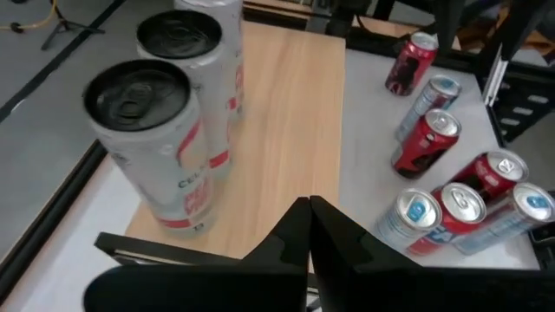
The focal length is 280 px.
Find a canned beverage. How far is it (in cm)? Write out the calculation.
Location: (419, 52)
Endpoints: (398, 55), (424, 71)
Span in the image = √((424 - 398)² + (71 - 55)²) = 31 px
Actual span ≈ 6.1 cm
Distance = focal length · actual span / span in the image = 280 · 6.1 / 31 = 55.1 cm
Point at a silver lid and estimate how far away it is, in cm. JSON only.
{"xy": [463, 202], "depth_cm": 34.3}
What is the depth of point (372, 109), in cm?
59.5
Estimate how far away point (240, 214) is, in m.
0.276
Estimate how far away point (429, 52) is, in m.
0.541
